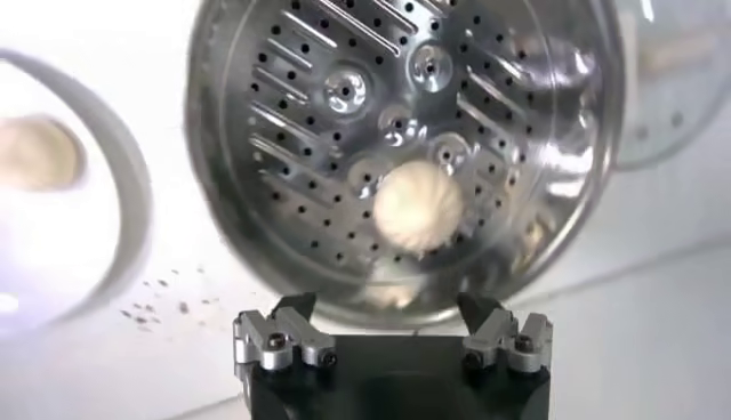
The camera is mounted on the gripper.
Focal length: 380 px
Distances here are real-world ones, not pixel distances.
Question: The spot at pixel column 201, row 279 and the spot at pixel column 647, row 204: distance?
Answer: In the real scene, the spot at pixel column 201, row 279 and the spot at pixel column 647, row 204 are separated by 63.8 cm, point to point.

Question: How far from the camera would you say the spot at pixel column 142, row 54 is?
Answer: Relative to the camera, the spot at pixel column 142, row 54 sits at a depth of 40.6 cm.

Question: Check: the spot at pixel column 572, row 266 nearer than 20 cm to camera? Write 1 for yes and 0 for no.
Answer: 0

